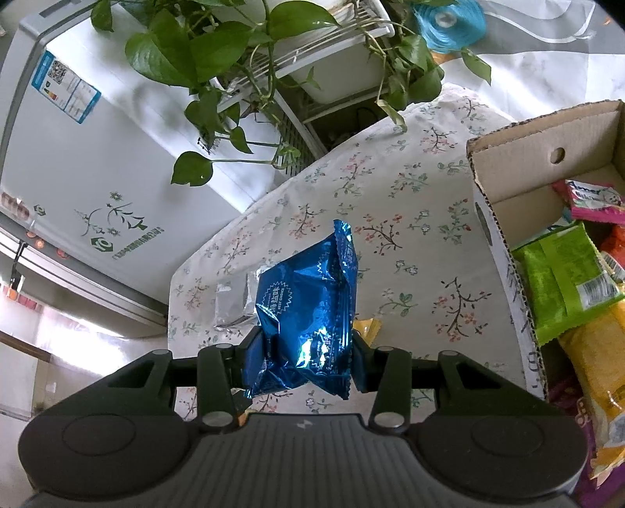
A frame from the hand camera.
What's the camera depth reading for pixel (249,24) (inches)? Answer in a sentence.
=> From the lens, pixel (249,24) is about 7.7 inches away.
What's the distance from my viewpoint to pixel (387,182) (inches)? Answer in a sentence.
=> The camera depth at pixel (387,182) is 12.2 inches.
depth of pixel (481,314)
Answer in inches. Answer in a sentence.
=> In camera coordinates, pixel (481,314) has a depth of 7.7 inches.
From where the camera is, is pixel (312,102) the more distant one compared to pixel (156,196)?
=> yes
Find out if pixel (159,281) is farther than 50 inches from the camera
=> no
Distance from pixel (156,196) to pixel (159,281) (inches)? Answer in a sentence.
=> In the real scene, pixel (159,281) and pixel (156,196) are separated by 13.2 inches, point to point.
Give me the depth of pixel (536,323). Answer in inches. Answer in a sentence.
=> Looking through the camera, pixel (536,323) is about 5.0 inches away.
